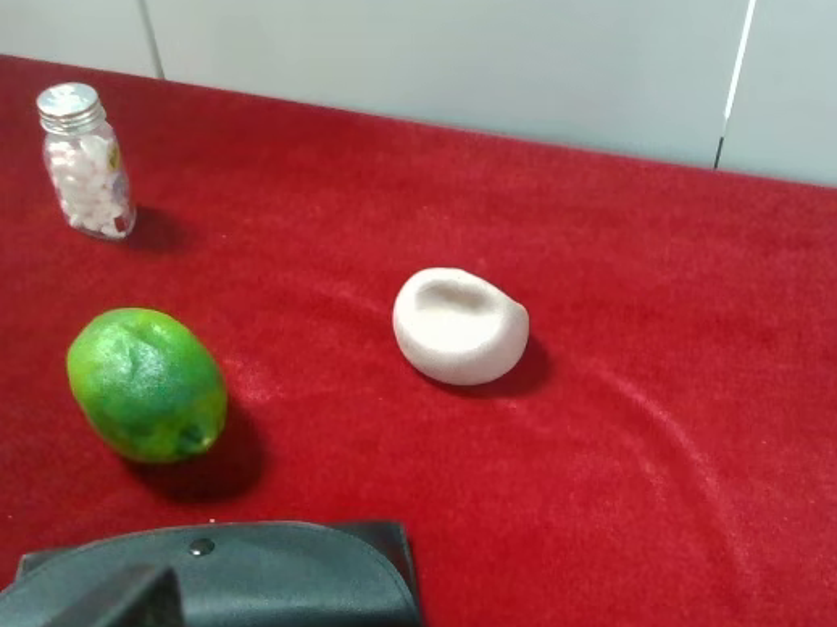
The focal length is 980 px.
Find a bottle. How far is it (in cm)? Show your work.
Position in the image: (81, 144)
Edges: (63, 83), (103, 238)
Size in pixels = sqrt((103 - 63)**2 + (238 - 83)**2) = 160 px
Actual size ~ 8.9 cm
Depth = focal length * actual size / size in pixels = 980 * 8.9 / 160 = 54.5 cm
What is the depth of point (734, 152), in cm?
67.8
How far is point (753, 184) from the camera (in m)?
0.649
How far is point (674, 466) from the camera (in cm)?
48.4
